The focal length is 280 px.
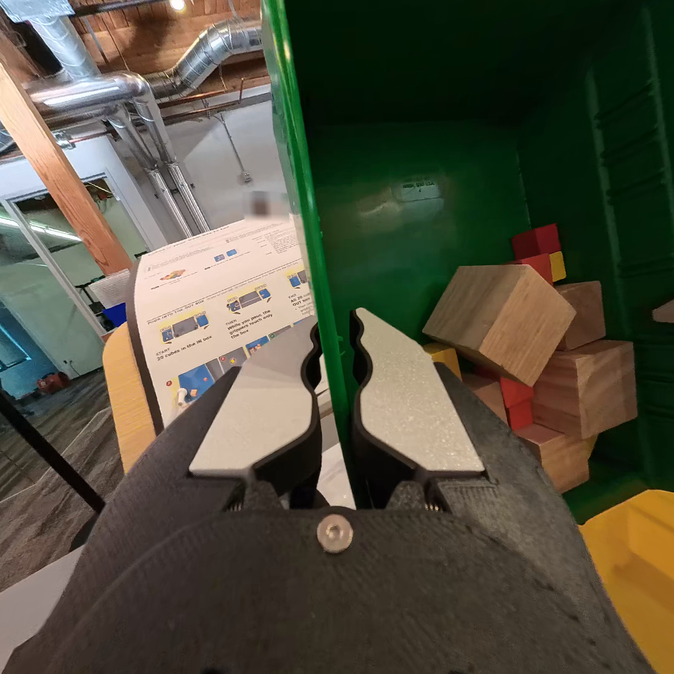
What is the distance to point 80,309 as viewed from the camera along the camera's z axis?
10.519ft

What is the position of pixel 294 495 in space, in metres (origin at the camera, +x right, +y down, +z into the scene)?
(-0.052, 0.194, 0.347)

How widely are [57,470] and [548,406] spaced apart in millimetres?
1963

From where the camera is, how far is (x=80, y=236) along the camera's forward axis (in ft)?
6.765

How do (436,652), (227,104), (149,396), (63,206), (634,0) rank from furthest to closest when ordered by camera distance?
(227,104) → (63,206) → (149,396) → (634,0) → (436,652)

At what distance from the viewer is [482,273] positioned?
16.9cm

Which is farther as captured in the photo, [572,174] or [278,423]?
[572,174]

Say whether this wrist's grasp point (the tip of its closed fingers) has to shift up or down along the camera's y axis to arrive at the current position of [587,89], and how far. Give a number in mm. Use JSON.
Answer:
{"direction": "up", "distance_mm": 139}

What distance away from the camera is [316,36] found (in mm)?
134

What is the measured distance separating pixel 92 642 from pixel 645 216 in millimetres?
265

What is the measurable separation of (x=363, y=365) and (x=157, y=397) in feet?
1.041

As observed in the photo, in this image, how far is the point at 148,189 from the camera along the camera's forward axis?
3648 mm

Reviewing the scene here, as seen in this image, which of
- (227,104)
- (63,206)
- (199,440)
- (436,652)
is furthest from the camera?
(227,104)

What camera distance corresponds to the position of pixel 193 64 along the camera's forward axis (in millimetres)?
2549

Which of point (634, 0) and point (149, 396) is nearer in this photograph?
point (634, 0)

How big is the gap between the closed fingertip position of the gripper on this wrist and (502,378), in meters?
0.115

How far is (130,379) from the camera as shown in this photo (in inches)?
13.16

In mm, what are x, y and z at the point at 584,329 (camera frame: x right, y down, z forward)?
(159, -5, 182)

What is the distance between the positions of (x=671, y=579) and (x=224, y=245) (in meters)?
0.626

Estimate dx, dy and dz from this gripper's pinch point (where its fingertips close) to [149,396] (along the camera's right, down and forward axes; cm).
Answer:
(-21.6, 7.8, 18.1)

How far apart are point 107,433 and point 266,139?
422.3 centimetres

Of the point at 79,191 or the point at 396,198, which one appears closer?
the point at 396,198

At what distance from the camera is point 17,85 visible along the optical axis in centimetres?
180.1

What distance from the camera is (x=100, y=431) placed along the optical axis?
2927mm

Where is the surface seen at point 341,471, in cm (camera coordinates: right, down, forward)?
(0.7, 20.4, 43.0)

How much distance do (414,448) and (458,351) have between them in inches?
4.88

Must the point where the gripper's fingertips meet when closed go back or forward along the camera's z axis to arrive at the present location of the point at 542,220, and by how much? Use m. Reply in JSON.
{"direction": "forward", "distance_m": 0.064}
